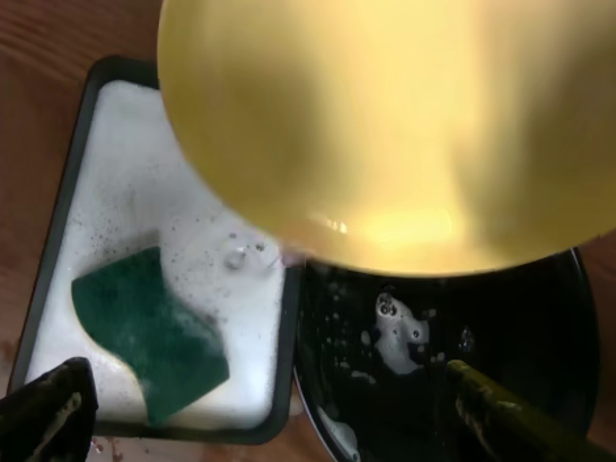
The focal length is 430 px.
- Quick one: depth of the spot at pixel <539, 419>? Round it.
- 0.07 metres
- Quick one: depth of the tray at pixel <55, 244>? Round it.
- 0.29 metres
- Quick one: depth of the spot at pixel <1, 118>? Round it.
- 0.31 metres
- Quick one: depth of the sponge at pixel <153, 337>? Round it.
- 0.29 metres
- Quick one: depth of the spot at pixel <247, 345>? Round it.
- 0.34 metres
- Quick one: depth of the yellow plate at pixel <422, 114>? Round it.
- 0.18 metres
